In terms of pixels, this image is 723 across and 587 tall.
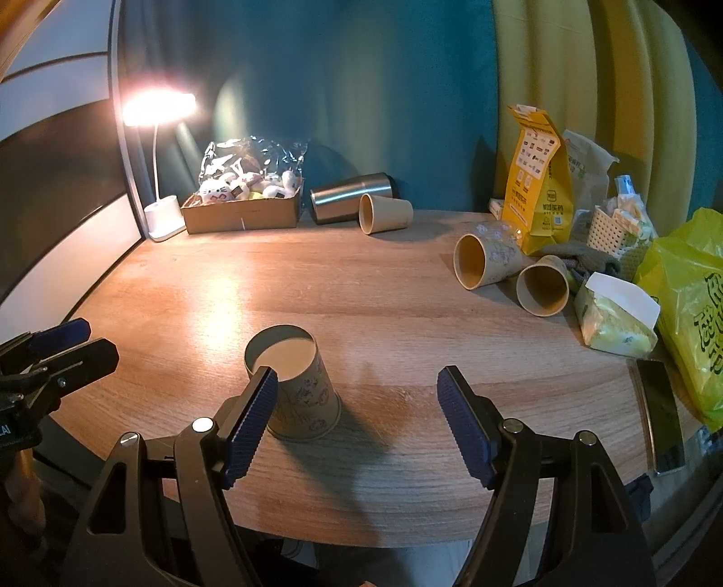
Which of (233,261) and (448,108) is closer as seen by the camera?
(233,261)

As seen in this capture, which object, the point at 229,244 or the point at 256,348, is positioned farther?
the point at 229,244

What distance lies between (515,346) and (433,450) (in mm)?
162

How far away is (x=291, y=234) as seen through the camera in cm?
50.3

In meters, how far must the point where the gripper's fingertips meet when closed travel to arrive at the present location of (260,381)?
0.048

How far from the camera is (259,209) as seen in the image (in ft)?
1.630

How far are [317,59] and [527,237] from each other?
0.535m

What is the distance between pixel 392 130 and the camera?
51.4 cm

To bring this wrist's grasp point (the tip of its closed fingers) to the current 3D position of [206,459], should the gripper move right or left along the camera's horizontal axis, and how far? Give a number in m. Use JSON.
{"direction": "left", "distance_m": 0.044}

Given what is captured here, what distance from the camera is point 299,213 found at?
21.50 inches

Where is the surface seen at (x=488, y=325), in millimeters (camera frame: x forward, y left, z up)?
(310, -157, -37)

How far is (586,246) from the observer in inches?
12.84

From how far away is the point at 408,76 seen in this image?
430mm

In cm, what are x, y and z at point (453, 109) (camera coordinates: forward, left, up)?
(47.1, -20.2, 39.4)

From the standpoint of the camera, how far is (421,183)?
57.7 centimetres

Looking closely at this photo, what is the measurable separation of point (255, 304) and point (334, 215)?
0.833 ft

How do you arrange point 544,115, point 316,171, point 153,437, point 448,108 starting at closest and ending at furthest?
1. point 153,437
2. point 544,115
3. point 448,108
4. point 316,171

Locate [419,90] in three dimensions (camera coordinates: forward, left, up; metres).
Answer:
(0.449, -0.124, 0.422)

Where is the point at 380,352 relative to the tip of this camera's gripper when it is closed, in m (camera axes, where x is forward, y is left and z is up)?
(0.158, -0.021, -0.024)

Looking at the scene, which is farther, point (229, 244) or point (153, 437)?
point (229, 244)

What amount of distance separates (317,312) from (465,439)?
273 millimetres

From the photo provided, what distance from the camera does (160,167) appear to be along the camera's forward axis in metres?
0.495

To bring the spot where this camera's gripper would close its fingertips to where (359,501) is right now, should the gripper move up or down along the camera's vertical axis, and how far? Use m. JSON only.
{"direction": "down", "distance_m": 0.120}

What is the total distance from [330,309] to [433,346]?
13.1 cm

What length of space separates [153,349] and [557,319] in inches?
21.06

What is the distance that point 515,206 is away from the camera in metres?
0.462

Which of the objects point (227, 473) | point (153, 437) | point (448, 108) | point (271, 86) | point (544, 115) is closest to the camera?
point (227, 473)
